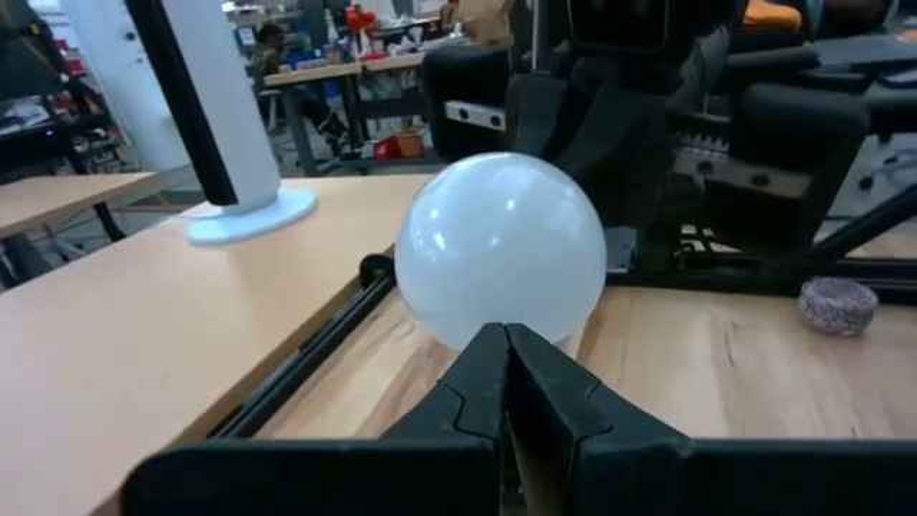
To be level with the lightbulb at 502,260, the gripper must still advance 0.8 cm.
